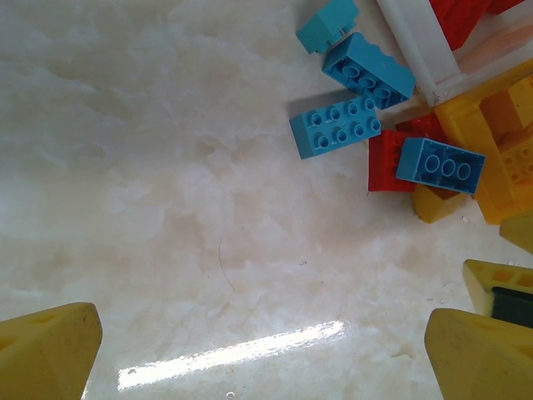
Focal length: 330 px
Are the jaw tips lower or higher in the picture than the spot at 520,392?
Higher
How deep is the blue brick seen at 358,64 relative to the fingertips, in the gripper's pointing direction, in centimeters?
18.6 centimeters
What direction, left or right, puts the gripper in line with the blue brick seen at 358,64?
Right
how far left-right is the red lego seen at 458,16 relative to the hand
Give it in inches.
Right by 6.6 inches
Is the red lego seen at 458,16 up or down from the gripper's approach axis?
Up
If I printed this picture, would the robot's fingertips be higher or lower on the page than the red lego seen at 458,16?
Lower
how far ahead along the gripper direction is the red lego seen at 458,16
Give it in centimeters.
25.3 centimeters
